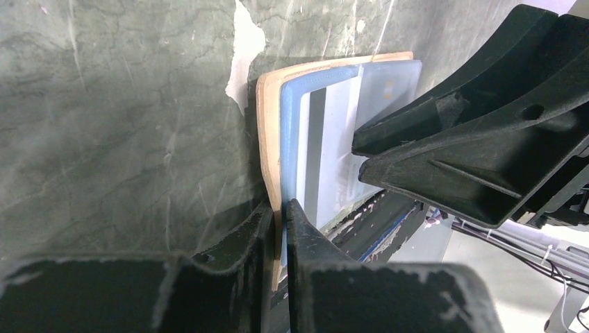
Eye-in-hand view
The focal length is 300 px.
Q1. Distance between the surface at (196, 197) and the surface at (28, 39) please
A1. Approx. 6.8 centimetres.

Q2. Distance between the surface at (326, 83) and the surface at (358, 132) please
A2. Approx. 4.6 centimetres.

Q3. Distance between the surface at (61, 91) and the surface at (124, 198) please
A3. Approx. 3.6 centimetres.

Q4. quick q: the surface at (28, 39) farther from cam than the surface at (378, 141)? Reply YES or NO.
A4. NO.

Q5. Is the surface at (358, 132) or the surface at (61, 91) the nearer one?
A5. The surface at (61, 91).

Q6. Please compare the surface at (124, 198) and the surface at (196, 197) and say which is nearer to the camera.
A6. The surface at (124, 198).

